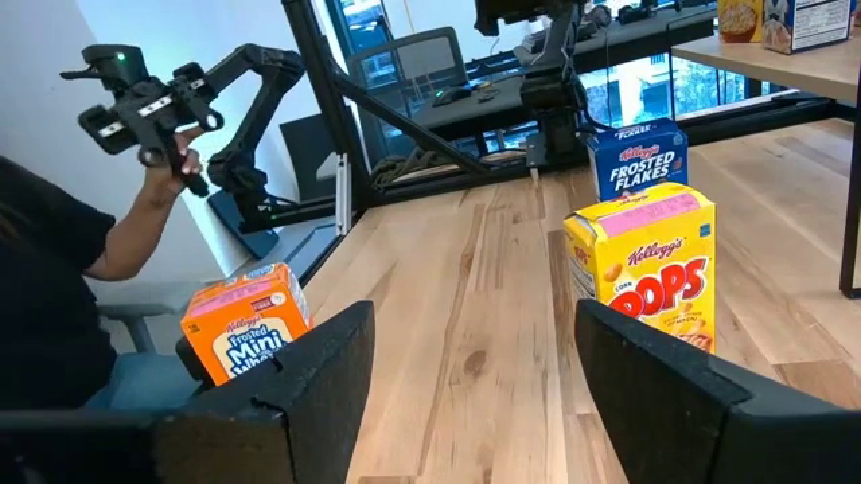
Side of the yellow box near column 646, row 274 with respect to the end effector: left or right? right
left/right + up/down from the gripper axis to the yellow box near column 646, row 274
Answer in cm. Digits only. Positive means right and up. (10.7, -4.8)
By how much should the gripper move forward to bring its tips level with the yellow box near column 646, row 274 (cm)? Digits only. 12.9
